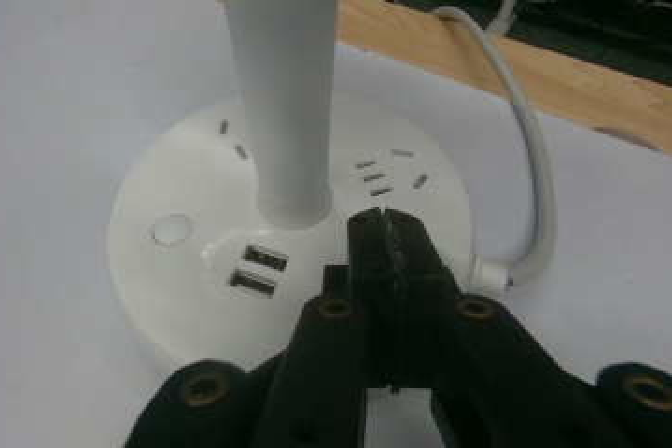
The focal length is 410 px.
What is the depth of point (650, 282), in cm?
15.4
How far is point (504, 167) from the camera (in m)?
0.18
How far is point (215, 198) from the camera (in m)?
0.13
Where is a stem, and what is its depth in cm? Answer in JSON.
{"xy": [286, 112], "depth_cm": 9.2}
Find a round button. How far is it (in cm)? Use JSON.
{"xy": [176, 228], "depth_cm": 12.3}
